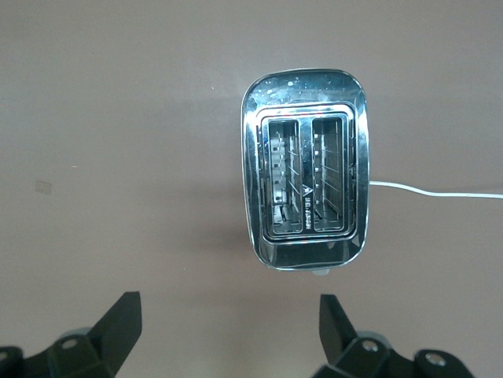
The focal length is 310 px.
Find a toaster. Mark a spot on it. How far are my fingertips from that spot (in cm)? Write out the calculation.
Where the fingertips would meet: pixel (233, 301), depth ~ 16.4 cm
Toaster: pixel (306, 177), depth ~ 37.5 cm
Forward = object depth - fingertip depth = 37.5 - 16.4 = 21.1 cm
Right of the fingertips ~ 7.6 cm
Down from the fingertips ~ -7.5 cm
Straight-line distance = sqrt(forward**2 + right**2 + down**2) = sqrt(21.1**2 + 7.6**2 + (-7.5)**2) = 23.6 cm
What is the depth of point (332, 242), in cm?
38.7
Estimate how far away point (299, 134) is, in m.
0.367
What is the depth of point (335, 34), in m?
0.518
